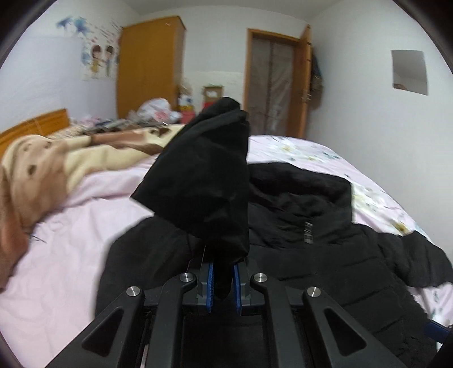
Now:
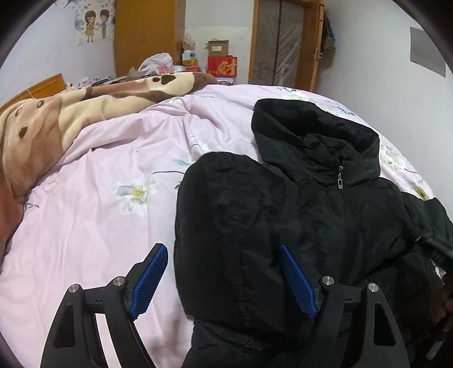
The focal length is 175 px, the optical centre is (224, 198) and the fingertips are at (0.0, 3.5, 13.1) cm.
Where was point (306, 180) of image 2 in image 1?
[276, 238]
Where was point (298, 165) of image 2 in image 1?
[269, 226]
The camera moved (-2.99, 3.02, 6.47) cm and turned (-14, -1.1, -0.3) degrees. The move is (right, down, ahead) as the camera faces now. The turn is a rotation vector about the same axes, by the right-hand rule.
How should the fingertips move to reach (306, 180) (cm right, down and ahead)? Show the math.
Same point in image 1: (276, 238)
Lens distortion: too large to triangulate
Estimated depth ≈ 26.1 cm
Right of the camera ≈ 13.4 cm
Down from the camera ≈ -2.9 cm
From the fingertips = (right, down, depth) − fingertips = (13.4, -2.9, 26.1) − (0.0, 3.5, 13.1) = (13.4, -6.4, 13.0) cm
Between the fingers? no
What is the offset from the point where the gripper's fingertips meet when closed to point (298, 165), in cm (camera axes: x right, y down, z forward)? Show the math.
Same point in image 1: (269, 226)
Lens distortion: too large to triangulate
Estimated depth ≈ 27.6 cm
Right of the camera ≈ 12.7 cm
Down from the camera ≈ -5.6 cm
From the fingertips = (right, down, depth) − fingertips = (12.7, -5.6, 27.6) − (0.0, 3.5, 13.1) = (12.7, -9.1, 14.5) cm
Between the fingers? no
